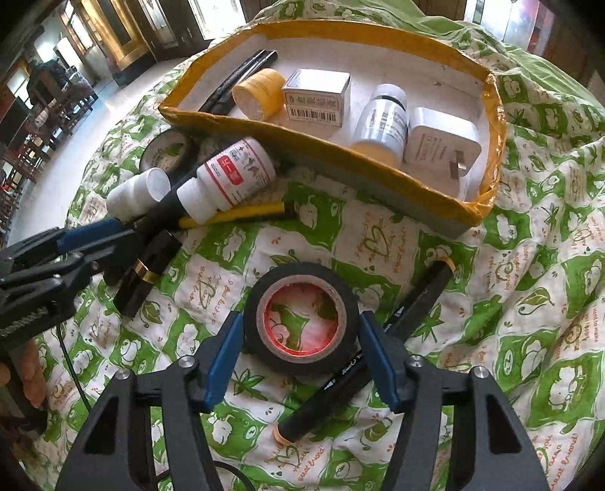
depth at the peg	not visible
pixel of the red core	(x=300, y=317)
the yellow pen camera distance	5.7 inches
yellow-rimmed box (x, y)	(x=378, y=162)
